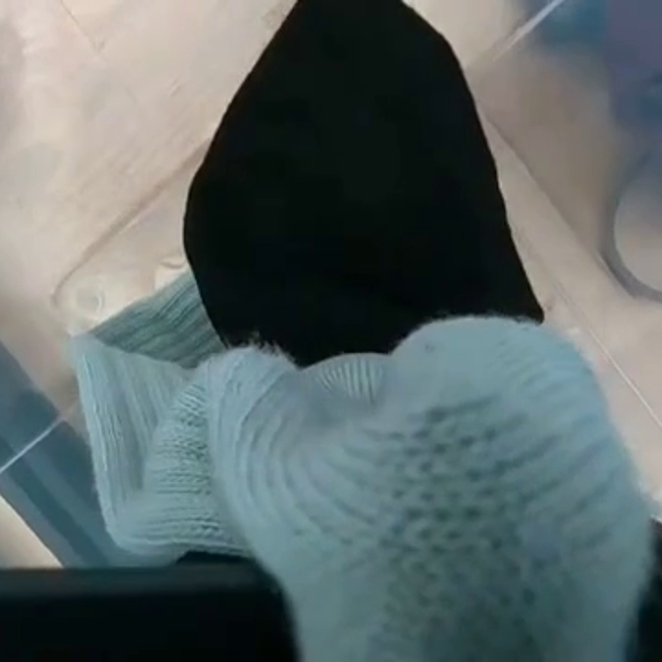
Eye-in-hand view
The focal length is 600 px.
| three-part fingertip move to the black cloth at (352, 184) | left by 0.3 centimeters, up by 4.3 centimeters, forward by 3.1 centimeters |
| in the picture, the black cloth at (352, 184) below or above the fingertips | above |
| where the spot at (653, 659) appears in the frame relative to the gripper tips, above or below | below |
